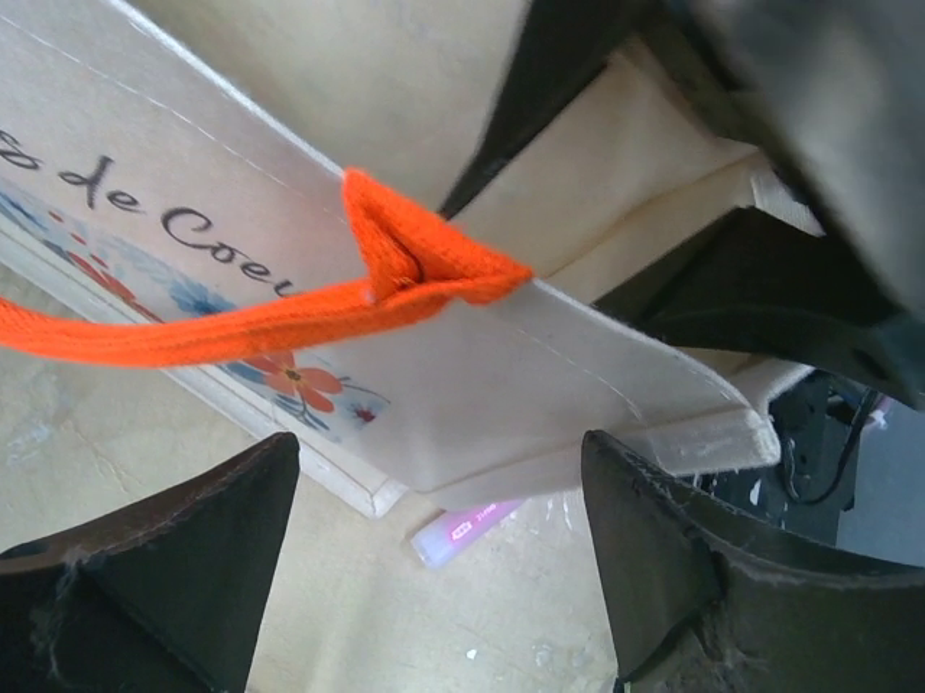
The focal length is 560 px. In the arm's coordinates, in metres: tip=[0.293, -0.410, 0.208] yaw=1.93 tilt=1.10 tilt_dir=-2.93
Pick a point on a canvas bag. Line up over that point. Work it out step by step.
Canvas bag: pixel (477, 400)
Where the gripper would land: (360, 471)
Offset right in the image: about 0.012 m
Offset up in the image: about 0.013 m
Image right, in the arm's axes = (cos(yaw), sin(yaw)) = (cos(1.93), sin(1.93)) = (-0.352, 0.936)
Image up, in the arm's axes = (-sin(yaw), cos(yaw)) = (-0.936, -0.352)
Move = offset right * image right + offset up * image up = 0.012 * (-0.352, 0.936) + 0.013 * (-0.936, -0.352) = (-0.016, 0.007) m
Goal = tip + move = (0.293, -0.410) + (-0.016, 0.007) = (0.277, -0.403) m
Distance to move = sqrt((-0.016)^2 + 0.007^2) = 0.017 m
Lined up to begin with (within 0.02 m)? 0.017 < 0.02, so yes
